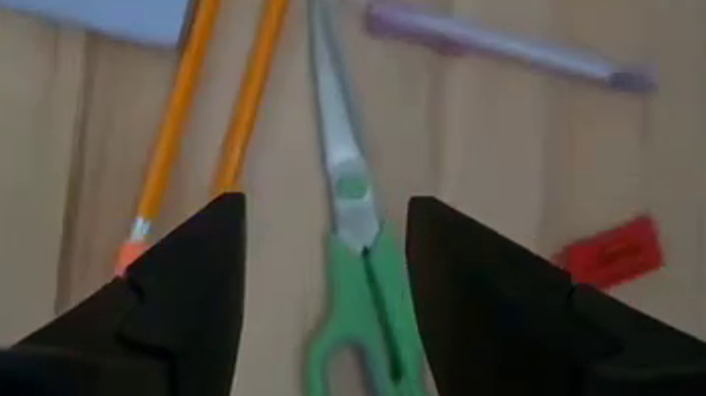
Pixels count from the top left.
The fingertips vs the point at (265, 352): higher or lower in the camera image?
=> Higher
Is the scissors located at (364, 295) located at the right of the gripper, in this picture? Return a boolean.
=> True
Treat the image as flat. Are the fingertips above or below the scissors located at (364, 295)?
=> Above
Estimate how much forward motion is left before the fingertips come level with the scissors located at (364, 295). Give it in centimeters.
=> 10.8
